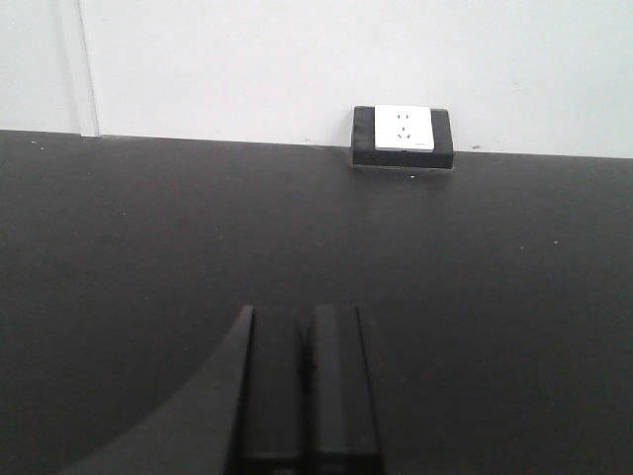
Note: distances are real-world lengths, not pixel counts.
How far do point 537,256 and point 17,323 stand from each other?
472mm

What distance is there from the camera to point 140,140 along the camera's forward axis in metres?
0.795

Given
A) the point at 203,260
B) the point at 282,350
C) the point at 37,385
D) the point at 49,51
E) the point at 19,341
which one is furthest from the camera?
the point at 49,51

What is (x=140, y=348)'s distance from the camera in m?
0.357

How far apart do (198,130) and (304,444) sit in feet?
2.505

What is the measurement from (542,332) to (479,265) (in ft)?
0.334

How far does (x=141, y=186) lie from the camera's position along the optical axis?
62.5cm

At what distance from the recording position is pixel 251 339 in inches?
3.98

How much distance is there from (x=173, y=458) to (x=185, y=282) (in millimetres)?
379

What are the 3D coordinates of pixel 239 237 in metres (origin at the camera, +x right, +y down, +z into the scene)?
(-0.067, 0.021, 0.513)

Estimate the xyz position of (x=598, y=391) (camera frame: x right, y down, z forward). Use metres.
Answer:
(0.200, 0.118, 0.333)

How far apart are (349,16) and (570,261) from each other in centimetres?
44.9

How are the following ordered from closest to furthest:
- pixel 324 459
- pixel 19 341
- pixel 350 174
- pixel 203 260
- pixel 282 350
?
pixel 324 459 → pixel 282 350 → pixel 19 341 → pixel 203 260 → pixel 350 174

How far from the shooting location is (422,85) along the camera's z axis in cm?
75.3

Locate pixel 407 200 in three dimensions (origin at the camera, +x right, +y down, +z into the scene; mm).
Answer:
(131, -21, 615)

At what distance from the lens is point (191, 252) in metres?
0.481

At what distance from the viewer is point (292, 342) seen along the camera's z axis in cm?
10.0

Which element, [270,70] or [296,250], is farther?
[270,70]

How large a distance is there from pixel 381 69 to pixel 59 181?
47.9 cm

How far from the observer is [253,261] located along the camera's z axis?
0.470 m

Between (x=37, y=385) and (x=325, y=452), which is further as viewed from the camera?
(x=37, y=385)

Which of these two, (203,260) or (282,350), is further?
(203,260)

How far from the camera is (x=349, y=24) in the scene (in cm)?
71.7
